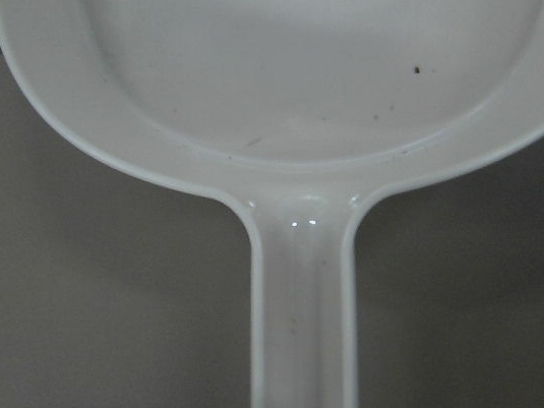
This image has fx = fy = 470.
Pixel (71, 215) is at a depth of 25.3 cm.
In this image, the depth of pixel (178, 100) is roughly 19.6 cm.
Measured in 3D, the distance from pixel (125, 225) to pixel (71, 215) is 3.1 cm.
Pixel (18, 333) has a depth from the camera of 26.0 cm.
